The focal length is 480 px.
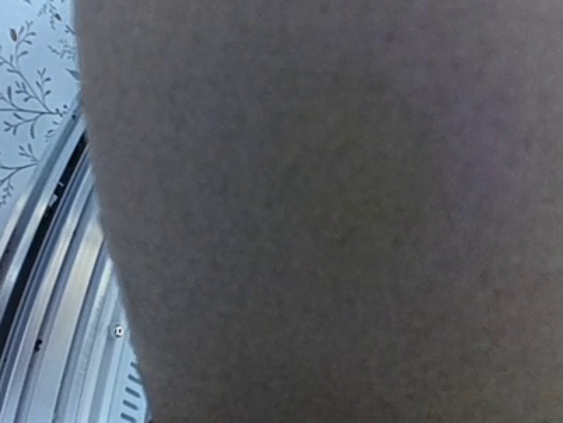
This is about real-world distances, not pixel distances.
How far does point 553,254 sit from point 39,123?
0.370 metres

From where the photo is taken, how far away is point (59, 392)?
0.293m

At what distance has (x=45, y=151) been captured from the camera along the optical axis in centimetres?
33.6

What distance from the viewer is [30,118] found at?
1.070 ft

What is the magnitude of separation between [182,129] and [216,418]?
1.50 inches

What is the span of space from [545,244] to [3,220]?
12.85 inches

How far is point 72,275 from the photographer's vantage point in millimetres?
336

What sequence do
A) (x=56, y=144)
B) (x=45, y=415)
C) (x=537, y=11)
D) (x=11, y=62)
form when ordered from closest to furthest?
(x=537, y=11)
(x=45, y=415)
(x=11, y=62)
(x=56, y=144)

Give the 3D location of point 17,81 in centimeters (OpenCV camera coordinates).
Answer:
(-20.4, -9.3, 31.9)

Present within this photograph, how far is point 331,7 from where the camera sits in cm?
3.8

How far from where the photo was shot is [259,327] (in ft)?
0.173

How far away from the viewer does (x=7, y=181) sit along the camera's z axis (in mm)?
299

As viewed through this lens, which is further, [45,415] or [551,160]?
[45,415]

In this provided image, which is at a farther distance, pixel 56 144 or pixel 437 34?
pixel 56 144

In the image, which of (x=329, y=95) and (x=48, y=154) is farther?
(x=48, y=154)

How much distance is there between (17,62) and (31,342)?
0.675 ft

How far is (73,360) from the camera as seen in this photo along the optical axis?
12.36 inches

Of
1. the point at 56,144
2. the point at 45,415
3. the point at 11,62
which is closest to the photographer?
the point at 45,415

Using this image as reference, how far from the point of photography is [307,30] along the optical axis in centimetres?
4.0

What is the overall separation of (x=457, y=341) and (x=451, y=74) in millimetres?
29

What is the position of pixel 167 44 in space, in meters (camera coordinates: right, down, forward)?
(-0.011, -0.016, 0.042)

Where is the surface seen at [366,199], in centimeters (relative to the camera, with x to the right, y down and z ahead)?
(0.8, -0.1, 4.5)
